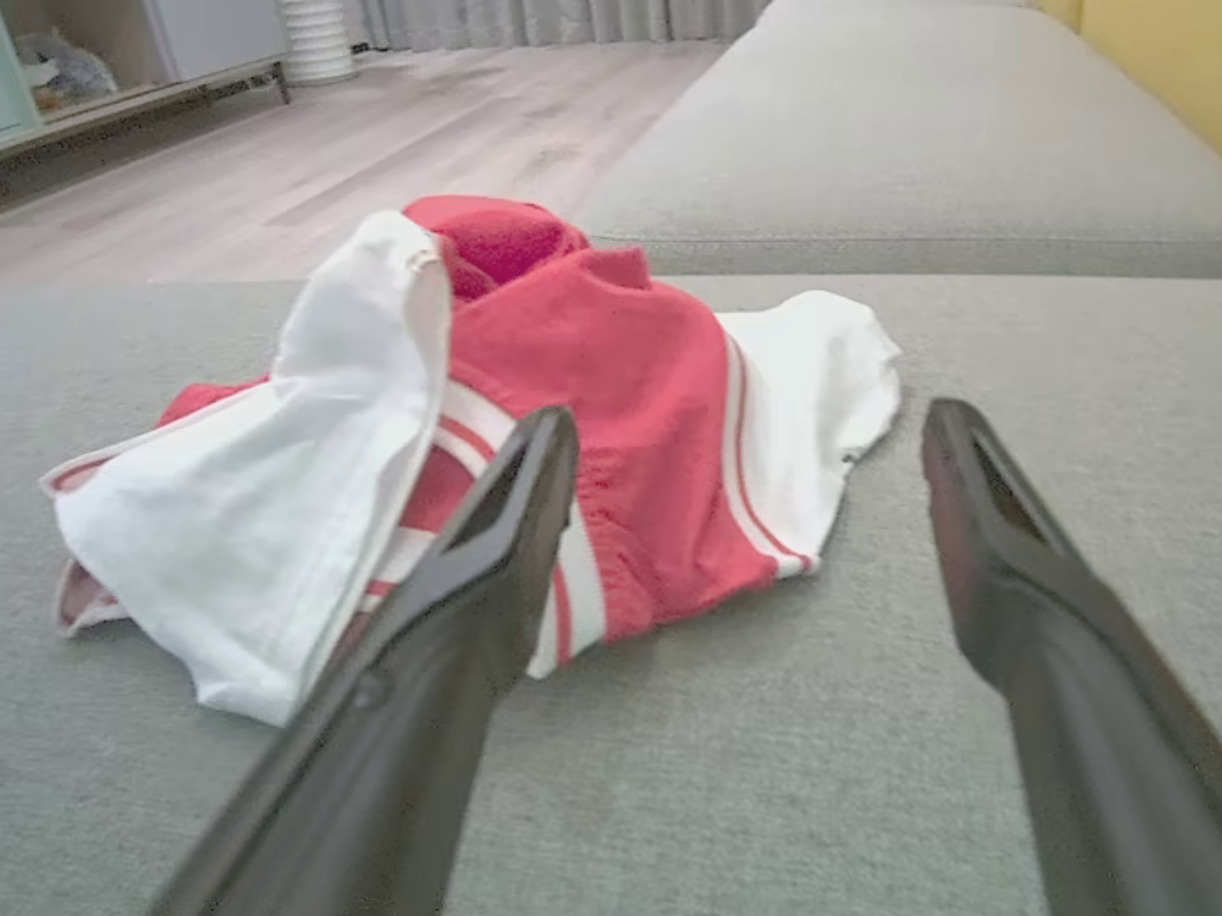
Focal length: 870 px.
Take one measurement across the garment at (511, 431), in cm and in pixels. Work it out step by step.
Actual size ≈ 26.4 cm
Edges: (58, 514), (892, 362)
Size in the image = √((892 − 58)² + (514 − 362)²) = 848 px
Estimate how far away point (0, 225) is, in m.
1.88
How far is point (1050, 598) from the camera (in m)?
0.07
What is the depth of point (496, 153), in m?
2.15
